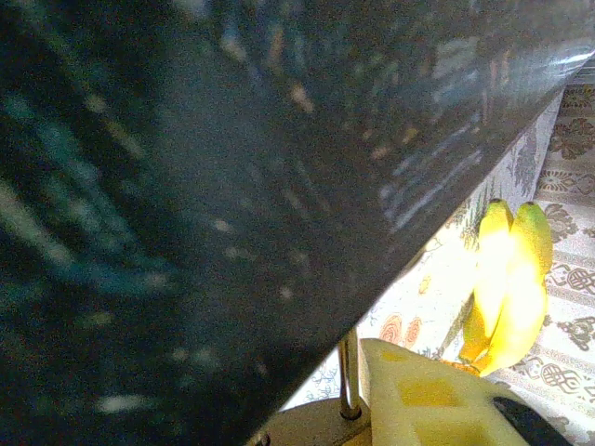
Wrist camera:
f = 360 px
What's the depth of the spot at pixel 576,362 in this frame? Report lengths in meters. about 0.490 meters
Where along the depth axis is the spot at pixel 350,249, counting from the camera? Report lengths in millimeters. about 60 millimeters
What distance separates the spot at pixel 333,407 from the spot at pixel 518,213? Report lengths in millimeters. about 301 millimeters
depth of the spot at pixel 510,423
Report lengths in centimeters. about 5.5 centimeters
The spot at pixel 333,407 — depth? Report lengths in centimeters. about 8.2 centimeters
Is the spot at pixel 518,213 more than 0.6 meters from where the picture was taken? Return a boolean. false
